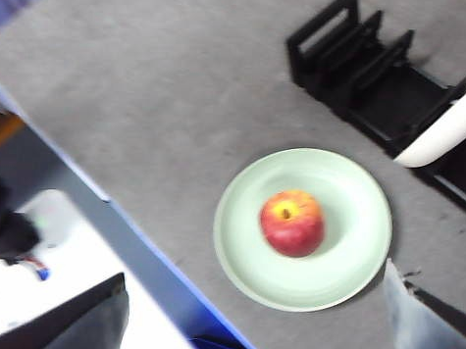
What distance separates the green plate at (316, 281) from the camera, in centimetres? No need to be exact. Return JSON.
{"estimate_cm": 50}
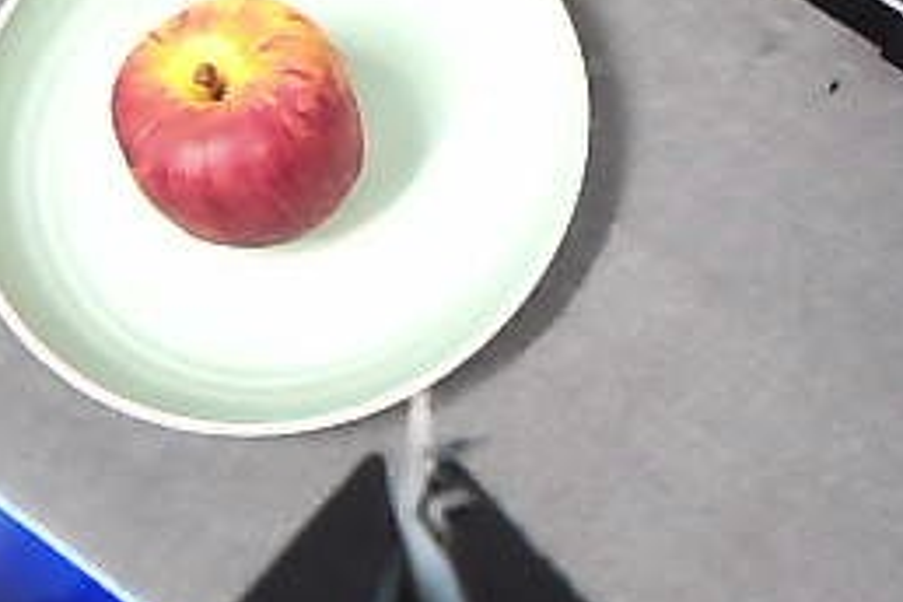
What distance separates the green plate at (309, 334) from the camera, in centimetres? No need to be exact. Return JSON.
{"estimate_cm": 48}
